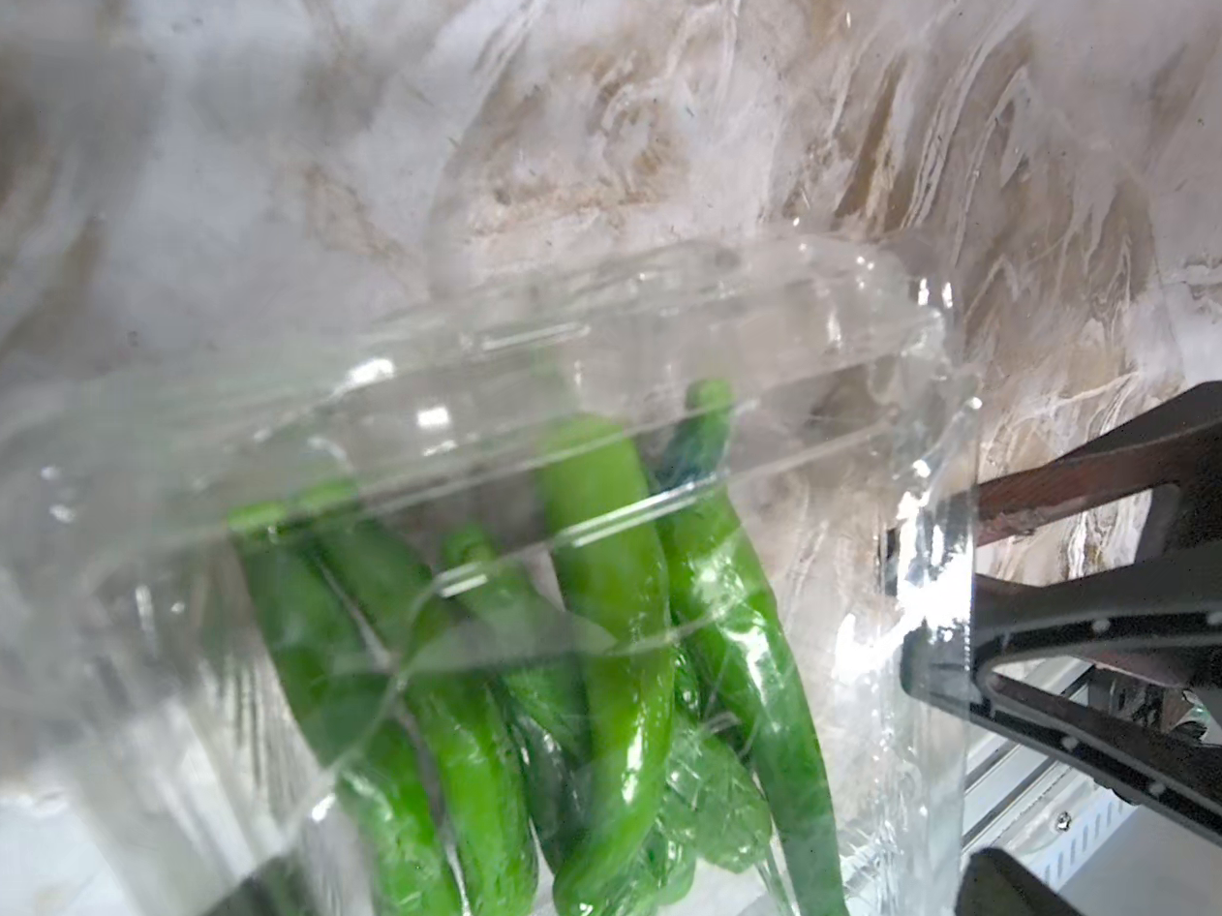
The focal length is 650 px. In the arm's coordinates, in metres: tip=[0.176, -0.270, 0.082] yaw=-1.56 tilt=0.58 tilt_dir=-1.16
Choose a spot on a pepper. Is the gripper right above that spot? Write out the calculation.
Pepper: at (726, 613)
Where the gripper would land: (489, 678)
Error right in the image ~ 0.033 m
Error up in the image ~ 0.025 m
Image right, in the arm's axes = (cos(yaw), sin(yaw)) = (cos(-1.56), sin(-1.56)) = (0.011, -1.000)
Image up, in the arm's axes = (-sin(yaw), cos(yaw)) = (1.000, 0.011)
Move = error right * image right + error up * image up = 0.033 * (0.011, -1.000) + 0.025 * (1.000, 0.011) = (0.025, -0.033) m
Goal = tip + move = (0.176, -0.270) + (0.025, -0.033) = (0.201, -0.303) m
Length of the move = sqrt(0.025**2 + (-0.033)**2) = 0.041 m
Lined up (within 0.02 m)? 0.041 >= 0.02, so no
